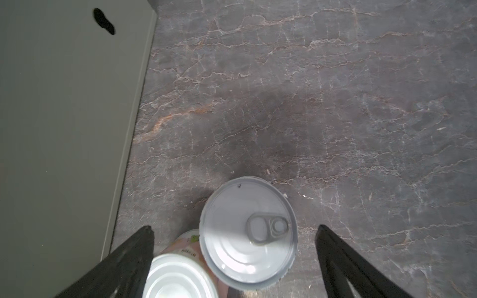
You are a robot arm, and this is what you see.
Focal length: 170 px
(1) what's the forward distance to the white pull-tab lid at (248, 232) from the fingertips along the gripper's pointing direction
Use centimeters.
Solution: 2.4 cm
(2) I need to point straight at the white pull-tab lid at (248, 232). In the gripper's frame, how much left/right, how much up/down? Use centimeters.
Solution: 1.2 cm right, 2.9 cm down
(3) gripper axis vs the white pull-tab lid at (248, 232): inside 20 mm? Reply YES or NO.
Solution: NO
